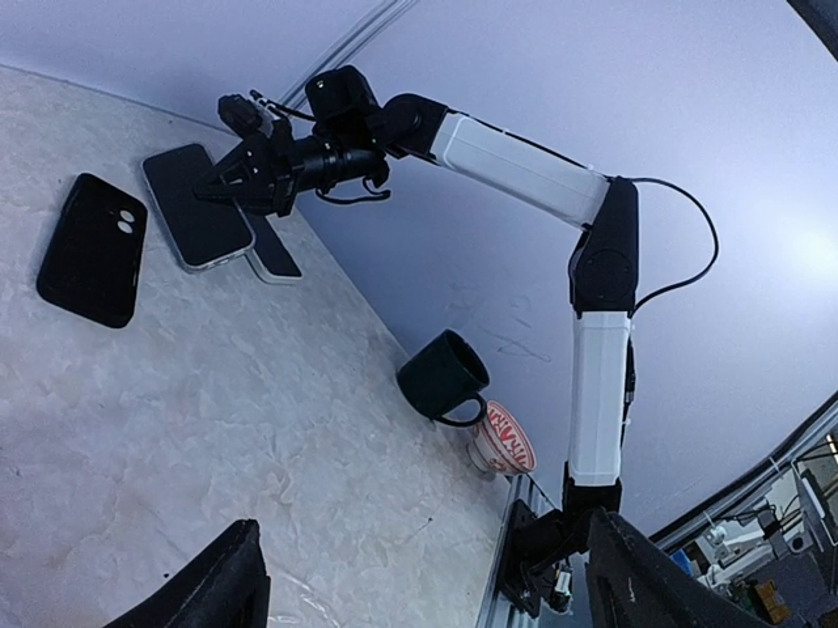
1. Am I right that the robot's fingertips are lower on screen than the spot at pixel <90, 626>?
no
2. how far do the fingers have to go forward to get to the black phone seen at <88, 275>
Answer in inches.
7.6
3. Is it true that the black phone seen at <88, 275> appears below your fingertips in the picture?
no
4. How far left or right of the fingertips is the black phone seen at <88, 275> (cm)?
23.6 left
